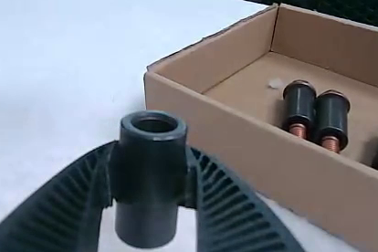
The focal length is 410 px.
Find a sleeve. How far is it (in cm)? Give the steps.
Pixel: (151, 171)
Endpoints: (149, 110), (156, 248)
Span in the image = √((156 − 149)² + (248 − 110)²) = 138 px
Actual span ≈ 4.2 cm
Depth = focal length × actual span / span in the image = 410 × 4.2 / 138 = 12.5 cm
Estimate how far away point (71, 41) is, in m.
0.414
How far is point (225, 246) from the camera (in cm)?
8.7
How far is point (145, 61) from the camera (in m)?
0.370
